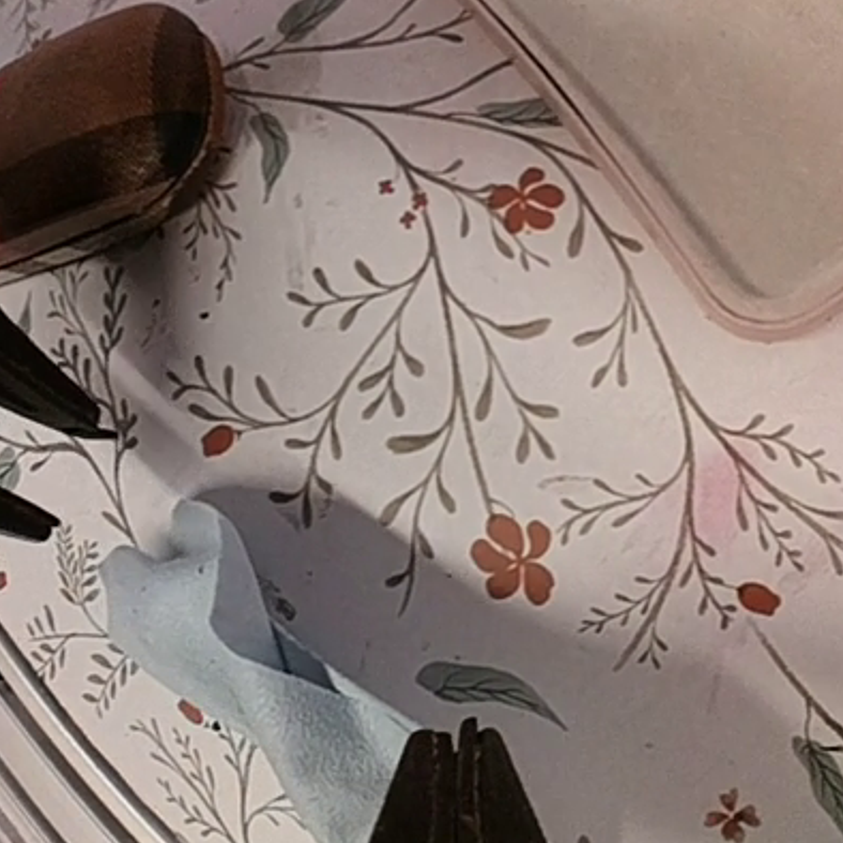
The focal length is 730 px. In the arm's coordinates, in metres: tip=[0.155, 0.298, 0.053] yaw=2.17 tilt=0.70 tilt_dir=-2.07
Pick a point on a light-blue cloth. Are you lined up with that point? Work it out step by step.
Light-blue cloth: pixel (326, 737)
Spot straight below the gripper: (540, 684)
Offset right in the image ≈ -0.029 m
Offset up in the image ≈ -0.003 m
Image right, in the arm's axes = (cos(yaw), sin(yaw)) = (cos(2.17), sin(2.17)) = (-0.564, 0.826)
Image up, in the arm's axes = (-sin(yaw), cos(yaw)) = (-0.826, -0.564)
Move = offset right × image right + offset up × image up = -0.029 × (-0.564, 0.826) + (-0.003) × (-0.826, -0.564) = (0.019, -0.022) m
Target = tip + move = (0.155, 0.298) + (0.019, -0.022) = (0.174, 0.276) m
Distance to move = √(0.019² + (-0.022)²) = 0.029 m
Lined up (within 0.02 m)? 0.029 ≥ 0.02, so no
